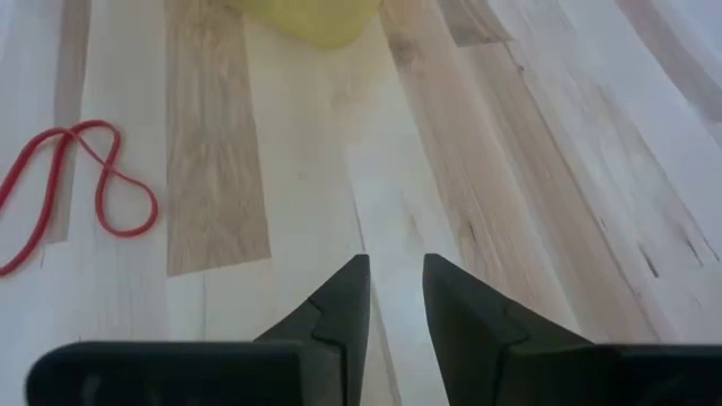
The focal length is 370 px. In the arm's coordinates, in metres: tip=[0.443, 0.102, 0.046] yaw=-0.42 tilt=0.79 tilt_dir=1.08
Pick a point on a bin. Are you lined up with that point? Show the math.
Bin: pixel (310, 17)
Going straight down, the gripper lands at: (377, 303)
Error right in the image ~ -0.039 m
Error up in the image ~ 0.172 m
Image right, in the arm's axes = (cos(yaw), sin(yaw)) = (cos(-0.42), sin(-0.42)) = (0.913, -0.408)
Image up, in the arm's axes = (-sin(yaw), cos(yaw)) = (0.408, 0.913)
Move = error right * image right + error up * image up = -0.039 * (0.913, -0.408) + 0.172 * (0.408, 0.913) = (0.035, 0.173) m
New position = tip + move = (0.443, 0.102) + (0.035, 0.173) = (0.478, 0.275) m
Distance to move = sqrt(0.035**2 + 0.173**2) = 0.177 m
Lined up (within 0.02 m)? 0.177 >= 0.02, so no
